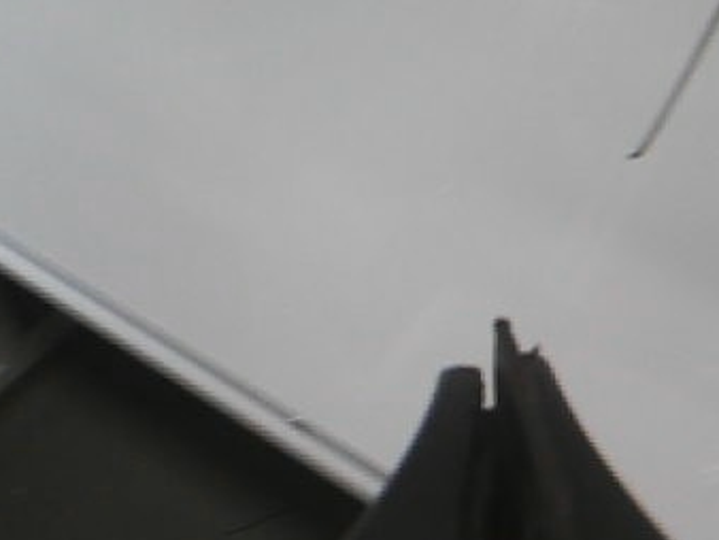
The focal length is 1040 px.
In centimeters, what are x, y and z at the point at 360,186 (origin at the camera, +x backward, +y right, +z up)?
(-46.5, 0.0, 3.7)

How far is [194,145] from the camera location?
51.1 cm

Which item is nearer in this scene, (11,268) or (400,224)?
(400,224)

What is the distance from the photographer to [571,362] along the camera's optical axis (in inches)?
16.90

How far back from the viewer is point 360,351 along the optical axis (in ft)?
1.60

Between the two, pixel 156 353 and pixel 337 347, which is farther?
pixel 156 353

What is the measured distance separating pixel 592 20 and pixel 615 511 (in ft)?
1.08

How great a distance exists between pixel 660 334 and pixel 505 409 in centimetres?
31.9

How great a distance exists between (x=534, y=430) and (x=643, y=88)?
0.31 m

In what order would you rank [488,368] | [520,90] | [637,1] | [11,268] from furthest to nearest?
1. [11,268]
2. [488,368]
3. [520,90]
4. [637,1]

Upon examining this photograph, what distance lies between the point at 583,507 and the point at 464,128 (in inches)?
13.97

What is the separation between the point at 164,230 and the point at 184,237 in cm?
1.2

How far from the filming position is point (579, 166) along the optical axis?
40.5 centimetres

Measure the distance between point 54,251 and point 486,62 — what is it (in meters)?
0.28

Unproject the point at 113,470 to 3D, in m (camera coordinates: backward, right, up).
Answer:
(-1.298, -0.281, -0.229)

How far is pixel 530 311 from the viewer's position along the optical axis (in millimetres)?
434

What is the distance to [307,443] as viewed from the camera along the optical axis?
0.51 meters

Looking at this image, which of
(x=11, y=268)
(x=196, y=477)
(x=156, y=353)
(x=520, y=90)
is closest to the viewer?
(x=520, y=90)

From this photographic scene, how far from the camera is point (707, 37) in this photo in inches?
14.31

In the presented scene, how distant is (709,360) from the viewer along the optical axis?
39.5 centimetres

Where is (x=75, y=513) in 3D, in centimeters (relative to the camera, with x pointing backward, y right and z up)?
(-127.4, -31.5, -27.0)

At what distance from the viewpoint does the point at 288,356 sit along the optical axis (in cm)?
51.0

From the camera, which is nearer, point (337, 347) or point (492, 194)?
point (492, 194)
